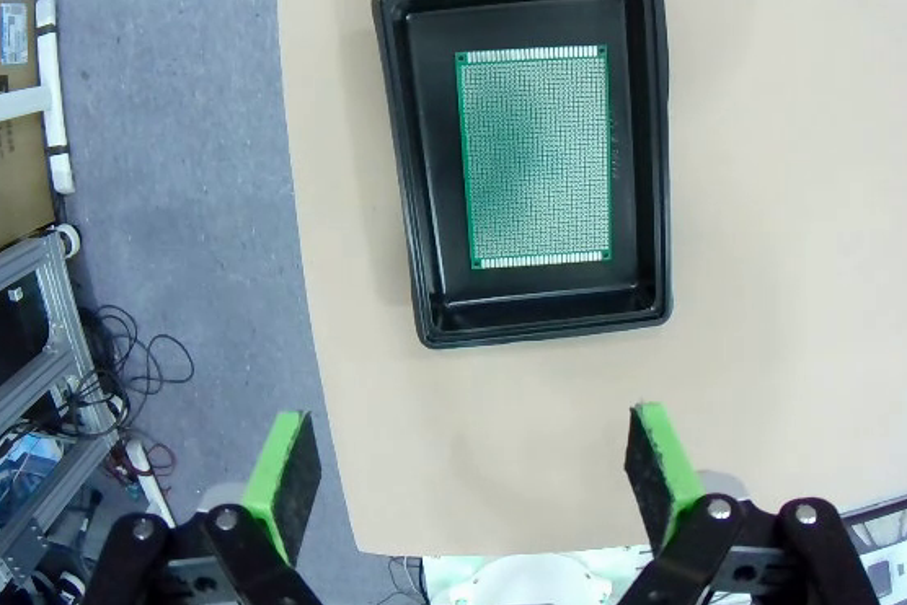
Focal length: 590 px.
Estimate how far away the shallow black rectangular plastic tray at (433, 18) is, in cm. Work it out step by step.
True size ≈ 13.4 cm
Edge pixels: (398, 165), (666, 140)
Apparent size = √((666 - 398)² + (165 - 140)²) = 269 px
Distance = focal length · true size / apparent size = 590 · 13.4 / 269 = 29.4 cm
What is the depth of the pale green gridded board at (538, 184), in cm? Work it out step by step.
True size ≈ 11.9 cm
Edge pixels: (530, 49), (543, 264)
Apparent size = √((543 - 530)² + (264 - 49)²) = 215 px
Distance = focal length · true size / apparent size = 590 · 11.9 / 215 = 32.7 cm
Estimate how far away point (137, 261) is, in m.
1.286
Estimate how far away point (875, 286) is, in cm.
33.4
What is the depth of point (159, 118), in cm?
117.3
